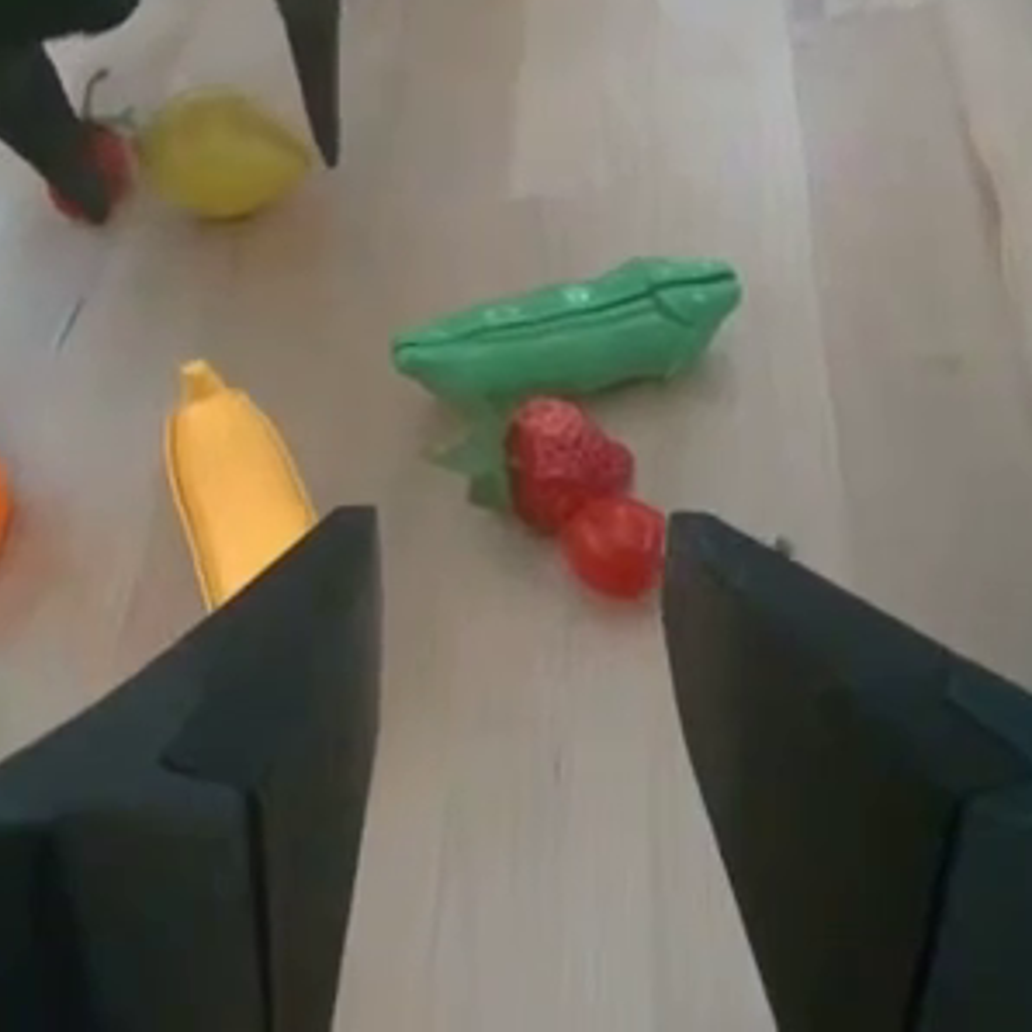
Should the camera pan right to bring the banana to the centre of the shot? no
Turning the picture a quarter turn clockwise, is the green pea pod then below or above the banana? below
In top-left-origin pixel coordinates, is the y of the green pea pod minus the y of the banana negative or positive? negative
